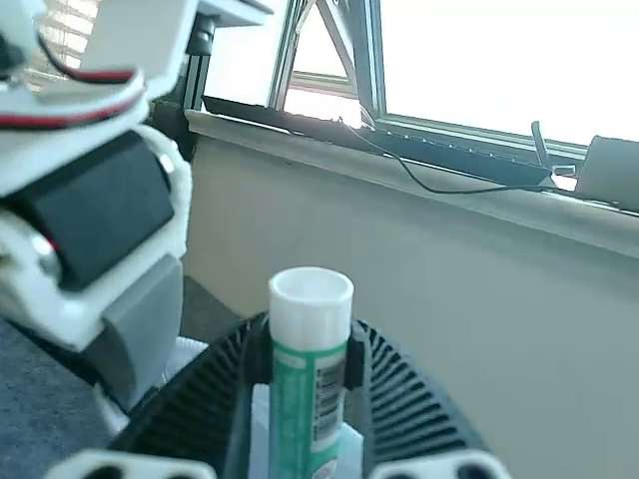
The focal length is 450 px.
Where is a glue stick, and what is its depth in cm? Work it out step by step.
Location: (307, 381)
Endpoints: (273, 372), (343, 374)
Size in pixels = sqrt((343 - 273)^2 + (374 - 372)^2) = 70 px
Actual size ≈ 1.8 cm
Distance from the camera = focal length * actual size / size in pixels = 450 * 1.8 / 70 = 11.6 cm
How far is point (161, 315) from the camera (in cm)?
11.0
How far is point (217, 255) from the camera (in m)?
0.694
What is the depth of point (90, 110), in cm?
8.4
